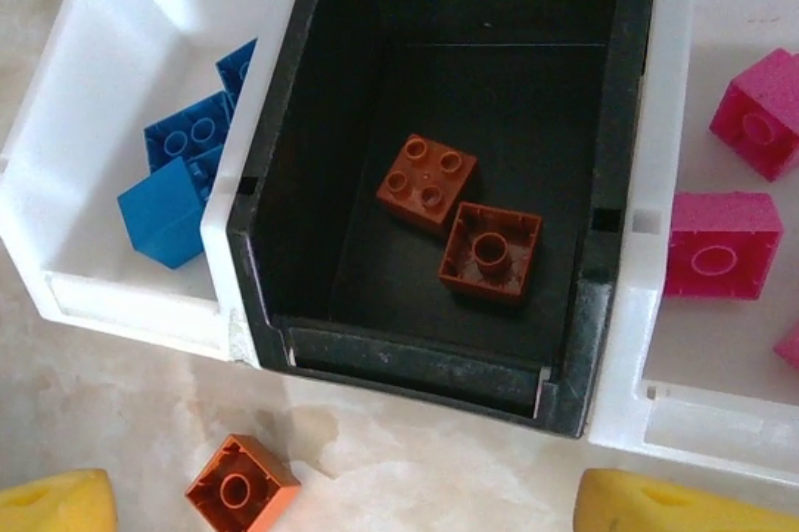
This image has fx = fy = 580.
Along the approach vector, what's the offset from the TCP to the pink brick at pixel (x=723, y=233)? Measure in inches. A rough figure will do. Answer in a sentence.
For the fingertips to be even with the pink brick at pixel (x=723, y=233), the arm must advance 4 inches.

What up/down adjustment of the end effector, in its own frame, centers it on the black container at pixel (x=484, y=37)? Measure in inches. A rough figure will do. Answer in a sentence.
The vertical component of the black container's offset from the gripper axis, in the wrist image, is 2 inches up.

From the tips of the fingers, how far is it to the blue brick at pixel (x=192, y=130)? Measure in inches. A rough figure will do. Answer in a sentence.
The blue brick at pixel (x=192, y=130) lies roughly 9 inches from the fingertips.

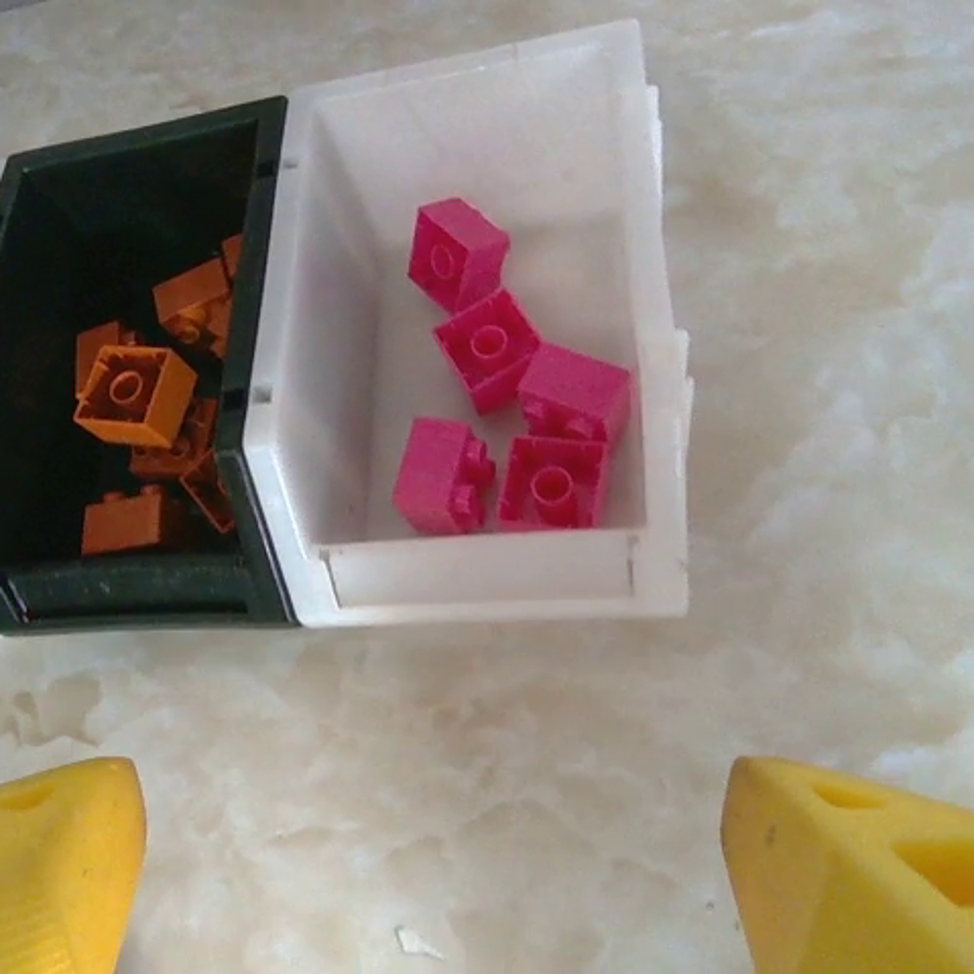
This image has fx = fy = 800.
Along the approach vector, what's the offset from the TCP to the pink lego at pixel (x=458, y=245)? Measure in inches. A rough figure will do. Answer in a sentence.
For the fingertips to be even with the pink lego at pixel (x=458, y=245), the arm must advance 9 inches.

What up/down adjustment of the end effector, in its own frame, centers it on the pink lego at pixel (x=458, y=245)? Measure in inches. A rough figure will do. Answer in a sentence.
The vertical component of the pink lego at pixel (x=458, y=245)'s offset from the gripper axis, in the wrist image, is 1 inch up.

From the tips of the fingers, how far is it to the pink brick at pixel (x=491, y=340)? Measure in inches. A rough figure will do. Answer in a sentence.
The pink brick at pixel (x=491, y=340) lies roughly 9 inches from the fingertips.

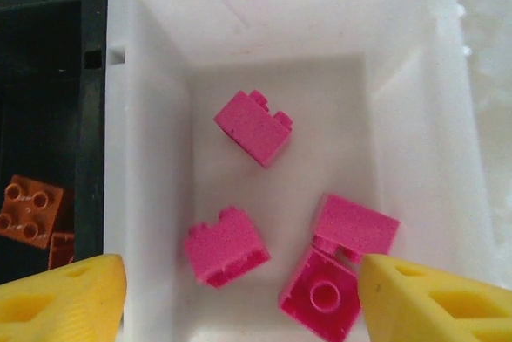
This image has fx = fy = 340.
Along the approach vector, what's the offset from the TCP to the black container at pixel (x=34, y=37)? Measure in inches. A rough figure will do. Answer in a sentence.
For the fingertips to be even with the black container, the arm must advance 4 inches.

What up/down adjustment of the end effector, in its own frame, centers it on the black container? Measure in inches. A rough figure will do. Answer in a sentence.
The vertical component of the black container's offset from the gripper axis, in the wrist image, is 2 inches up.

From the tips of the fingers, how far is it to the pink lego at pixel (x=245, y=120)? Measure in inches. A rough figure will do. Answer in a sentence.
The pink lego at pixel (x=245, y=120) lies roughly 3 inches from the fingertips.

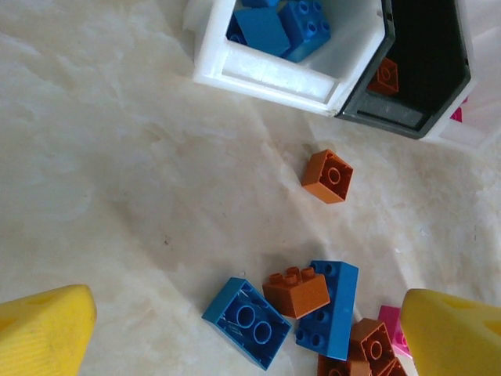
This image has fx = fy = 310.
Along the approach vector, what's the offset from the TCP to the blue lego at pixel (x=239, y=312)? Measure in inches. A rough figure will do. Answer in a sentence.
For the fingertips to be even with the blue lego at pixel (x=239, y=312), the arm must advance 3 inches.

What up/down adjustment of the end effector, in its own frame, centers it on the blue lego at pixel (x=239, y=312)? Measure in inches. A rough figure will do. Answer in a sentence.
The vertical component of the blue lego at pixel (x=239, y=312)'s offset from the gripper axis, in the wrist image, is 3 inches down.

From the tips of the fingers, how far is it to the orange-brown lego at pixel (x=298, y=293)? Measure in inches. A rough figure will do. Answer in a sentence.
The orange-brown lego at pixel (x=298, y=293) lies roughly 4 inches from the fingertips.

